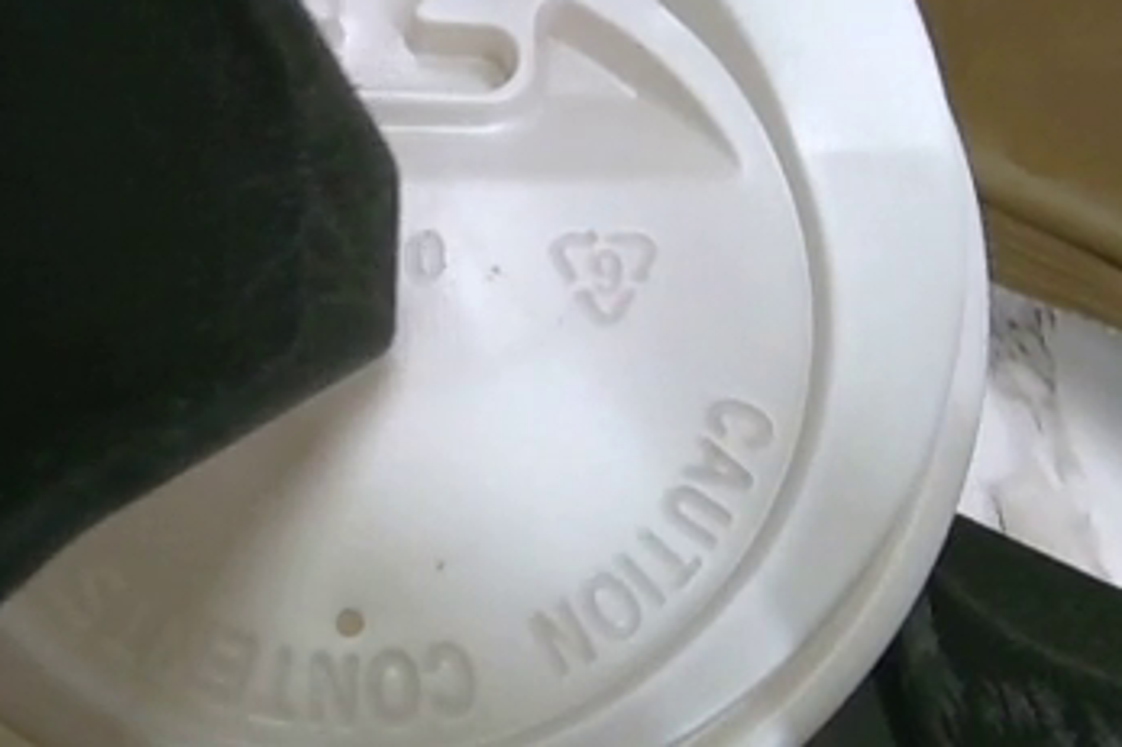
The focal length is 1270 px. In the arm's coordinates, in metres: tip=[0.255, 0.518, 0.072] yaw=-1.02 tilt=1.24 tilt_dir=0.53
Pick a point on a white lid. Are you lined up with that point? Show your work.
White lid: pixel (463, 635)
Spot straight below the gripper: (386, 430)
Error right in the image ≈ 0.002 m
Error up in the image ≈ -0.029 m
Image right, in the arm's axes = (cos(yaw), sin(yaw)) = (cos(-1.02), sin(-1.02)) = (0.523, -0.852)
Image up, in the arm's axes = (-sin(yaw), cos(yaw)) = (0.852, 0.523)
Move = error right × image right + error up × image up = 0.002 × (0.523, -0.852) + (-0.029) × (0.852, 0.523) = (-0.024, -0.017) m
New position = tip + move = (0.255, 0.518) + (-0.024, -0.017) = (0.231, 0.501) m
Length of the move = √((-0.024)² + (-0.017)²) = 0.029 m
Lined up (within 0.02 m)? 0.029 ≥ 0.02, so no
